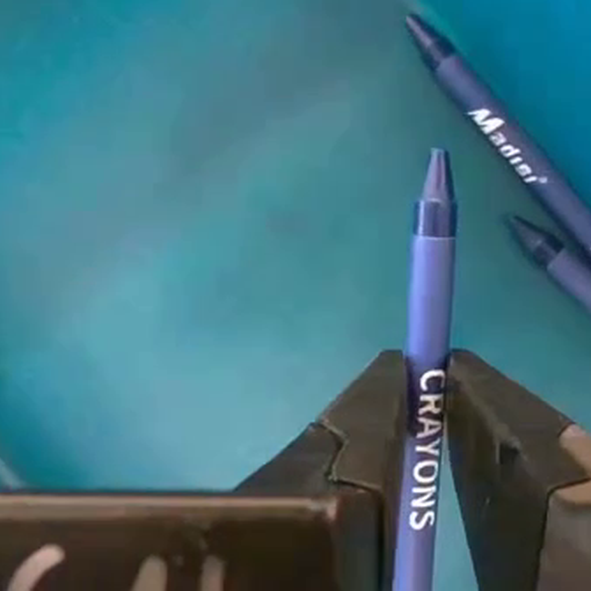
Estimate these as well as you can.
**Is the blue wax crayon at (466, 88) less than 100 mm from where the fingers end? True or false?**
True

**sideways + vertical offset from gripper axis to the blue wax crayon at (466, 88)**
Right by 10 mm, up by 52 mm

